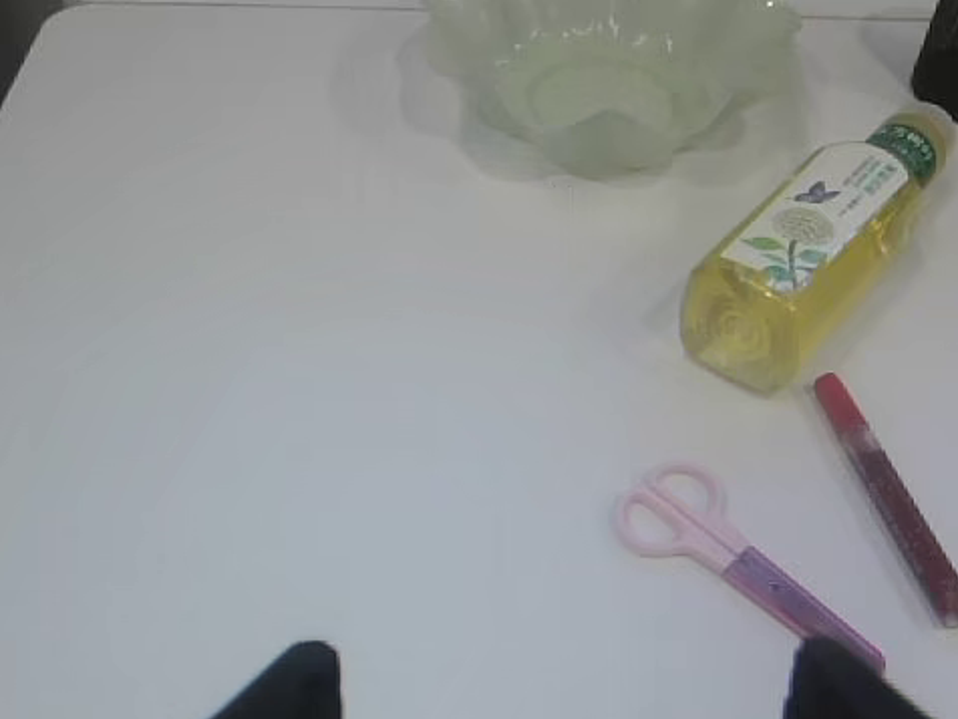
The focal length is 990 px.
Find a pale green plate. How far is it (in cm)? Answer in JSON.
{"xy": [606, 77], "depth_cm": 62.8}
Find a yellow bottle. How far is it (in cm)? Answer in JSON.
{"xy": [806, 236], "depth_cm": 44.4}
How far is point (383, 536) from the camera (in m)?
0.41
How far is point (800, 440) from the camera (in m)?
0.45
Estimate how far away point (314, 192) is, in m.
0.55
